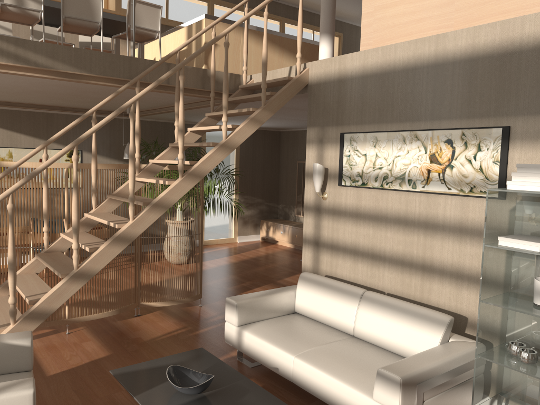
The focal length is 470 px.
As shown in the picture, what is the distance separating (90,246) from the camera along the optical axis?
3646 millimetres

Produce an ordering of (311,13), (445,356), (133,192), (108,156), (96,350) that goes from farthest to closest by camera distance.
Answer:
(311,13) → (108,156) → (96,350) → (133,192) → (445,356)

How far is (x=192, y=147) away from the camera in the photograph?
8163 mm

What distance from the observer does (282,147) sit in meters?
10.2

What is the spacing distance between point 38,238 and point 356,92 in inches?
125

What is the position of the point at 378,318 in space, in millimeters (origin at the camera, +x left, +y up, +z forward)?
(-793, -851, 3421)

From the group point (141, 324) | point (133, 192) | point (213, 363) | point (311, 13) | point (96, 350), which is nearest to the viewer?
point (213, 363)

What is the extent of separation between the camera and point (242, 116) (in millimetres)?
7306

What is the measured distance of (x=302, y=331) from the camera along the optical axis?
143 inches

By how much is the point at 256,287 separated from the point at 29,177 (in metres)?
3.74

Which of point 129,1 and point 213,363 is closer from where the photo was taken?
point 213,363

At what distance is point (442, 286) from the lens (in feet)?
11.6

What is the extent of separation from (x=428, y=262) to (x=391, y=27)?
2050 millimetres

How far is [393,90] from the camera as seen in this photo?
3.84 meters

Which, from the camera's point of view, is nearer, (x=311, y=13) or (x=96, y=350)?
(x=96, y=350)

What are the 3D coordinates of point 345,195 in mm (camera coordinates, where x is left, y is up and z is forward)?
(-690, 65, 4296)

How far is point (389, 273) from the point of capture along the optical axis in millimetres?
3925

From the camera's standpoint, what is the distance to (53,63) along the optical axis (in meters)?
4.19

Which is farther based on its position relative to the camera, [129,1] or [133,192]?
[129,1]

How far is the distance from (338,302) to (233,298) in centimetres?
85

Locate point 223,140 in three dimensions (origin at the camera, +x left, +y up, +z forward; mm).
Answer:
(412, 547, 4132)

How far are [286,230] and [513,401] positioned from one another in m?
6.66

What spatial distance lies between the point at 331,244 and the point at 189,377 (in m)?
1.99
